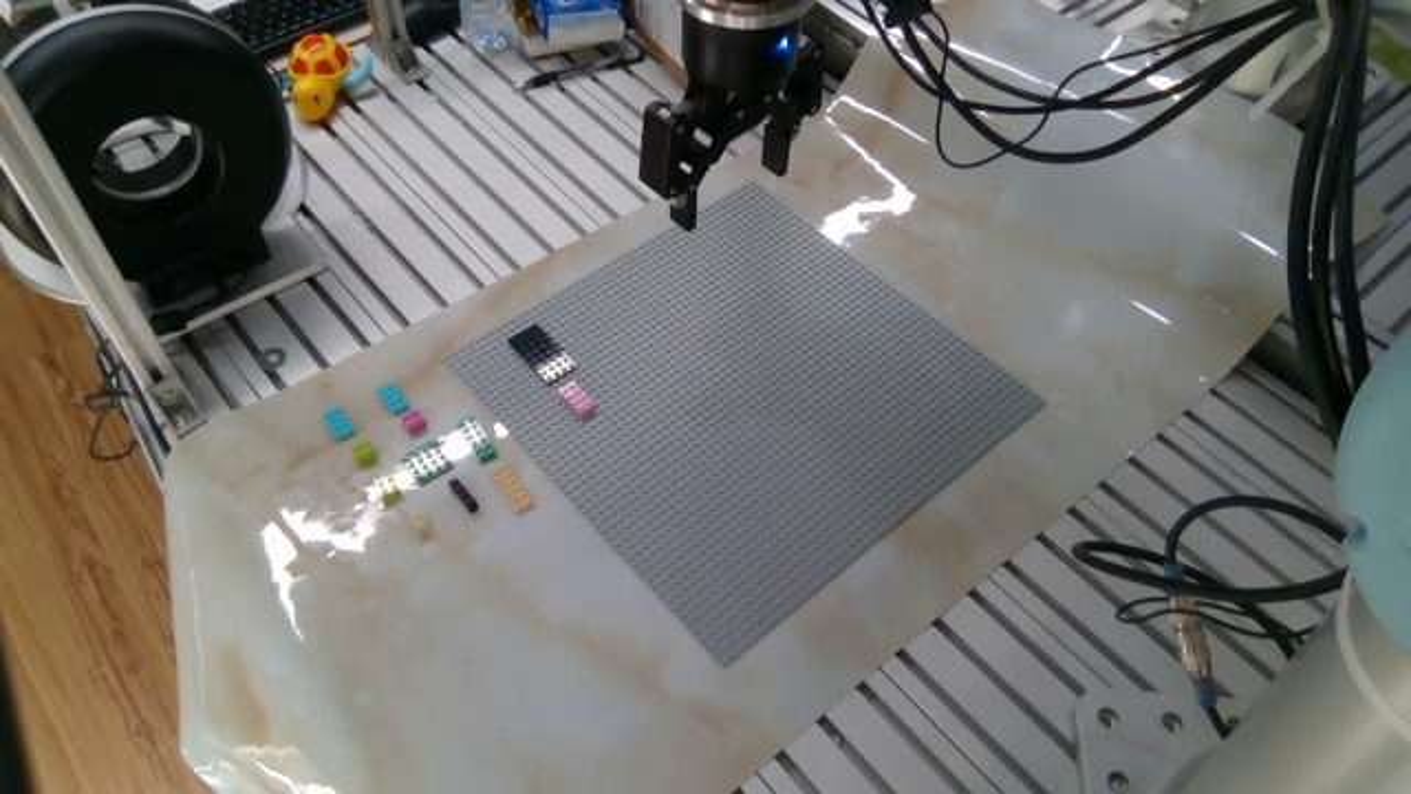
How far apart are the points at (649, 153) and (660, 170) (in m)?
0.016
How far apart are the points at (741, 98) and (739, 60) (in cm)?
5.0
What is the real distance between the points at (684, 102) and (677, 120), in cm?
1.8
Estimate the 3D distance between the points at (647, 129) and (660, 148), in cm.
1.6
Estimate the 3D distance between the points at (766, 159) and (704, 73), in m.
0.140
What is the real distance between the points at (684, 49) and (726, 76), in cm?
3.6
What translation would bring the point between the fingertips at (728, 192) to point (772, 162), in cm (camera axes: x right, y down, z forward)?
3.3, -2.6, 1.3
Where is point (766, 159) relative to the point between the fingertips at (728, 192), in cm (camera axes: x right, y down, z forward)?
2.9, -2.8, 1.8
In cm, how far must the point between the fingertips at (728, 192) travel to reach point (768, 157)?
4.4
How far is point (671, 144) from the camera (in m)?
0.646
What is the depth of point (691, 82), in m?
0.648
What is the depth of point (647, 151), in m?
0.664
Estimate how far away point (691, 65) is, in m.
0.639
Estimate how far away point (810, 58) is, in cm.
69.1
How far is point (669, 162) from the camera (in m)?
0.656
